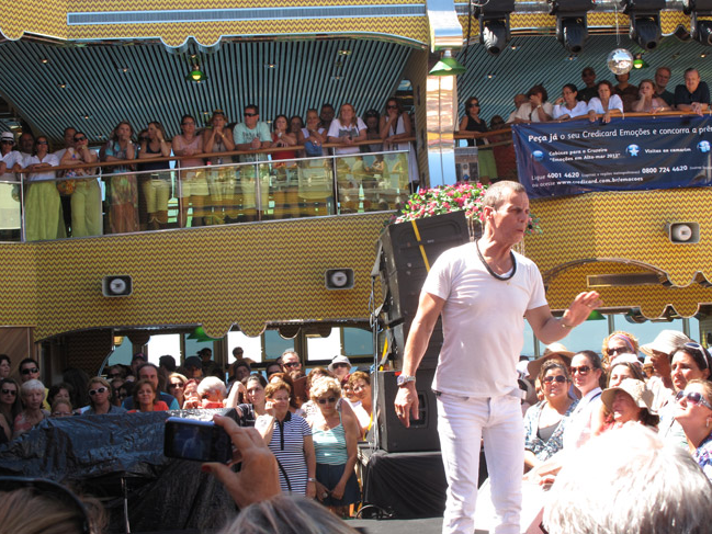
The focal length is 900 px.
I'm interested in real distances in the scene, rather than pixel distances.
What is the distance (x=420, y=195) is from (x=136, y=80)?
6.75m

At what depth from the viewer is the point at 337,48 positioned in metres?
13.9

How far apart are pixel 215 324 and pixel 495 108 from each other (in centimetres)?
807

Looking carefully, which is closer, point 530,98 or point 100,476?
point 100,476

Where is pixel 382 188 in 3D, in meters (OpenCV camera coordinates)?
(0.36, -1.09, 12.41)

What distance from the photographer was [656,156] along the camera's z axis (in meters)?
11.9

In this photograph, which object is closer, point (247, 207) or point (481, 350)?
point (481, 350)

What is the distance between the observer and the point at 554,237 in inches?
481

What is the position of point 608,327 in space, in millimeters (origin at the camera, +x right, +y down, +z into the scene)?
(5349, 1279, 19090)

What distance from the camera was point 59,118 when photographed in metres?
16.6

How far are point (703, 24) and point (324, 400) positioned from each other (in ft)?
27.0

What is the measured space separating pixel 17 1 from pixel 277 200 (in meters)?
4.26

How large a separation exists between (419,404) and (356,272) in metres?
5.78

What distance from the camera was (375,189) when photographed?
12.4 metres

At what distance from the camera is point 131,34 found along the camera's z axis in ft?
40.2

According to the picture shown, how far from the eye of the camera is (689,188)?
12.2 m

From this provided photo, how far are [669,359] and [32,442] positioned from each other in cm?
416

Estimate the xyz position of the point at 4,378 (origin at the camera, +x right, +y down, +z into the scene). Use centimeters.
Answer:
(-331, 106, 853)

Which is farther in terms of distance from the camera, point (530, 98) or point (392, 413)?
point (530, 98)

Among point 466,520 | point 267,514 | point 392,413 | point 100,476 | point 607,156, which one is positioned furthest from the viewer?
point 607,156

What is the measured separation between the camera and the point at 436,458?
6820 millimetres

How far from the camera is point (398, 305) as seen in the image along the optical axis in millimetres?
7564

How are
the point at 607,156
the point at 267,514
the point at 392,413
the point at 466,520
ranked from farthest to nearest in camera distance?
the point at 607,156
the point at 392,413
the point at 466,520
the point at 267,514
